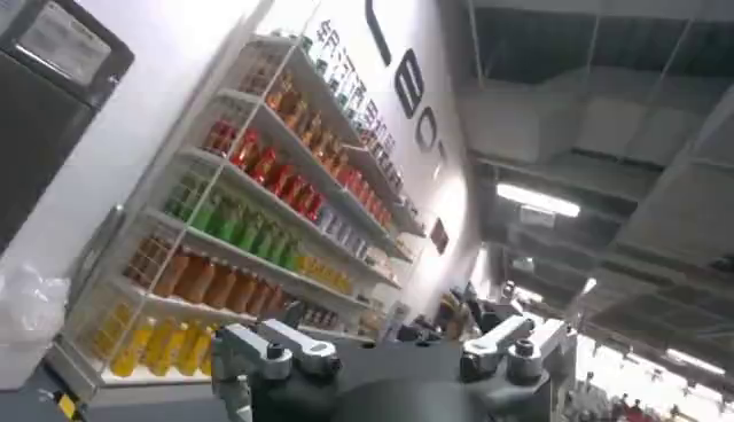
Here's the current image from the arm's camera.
> What's the camera's distance to the point at (98, 31) (m)?
0.61 m
> Which is closer to the camera if you compare the point at (93, 276) and the point at (72, 44)?
the point at (72, 44)
> Could you estimate how far the point at (275, 302) is from the camera (m)?
2.20 m
> Tell me the distance from the camera to the point at (171, 141). I need it in m.
1.56 m
> I want to know how far the point at (143, 220) is from the camera. I need it in m.
1.51 m
> The point at (227, 70) — depth (m)?
1.65 m
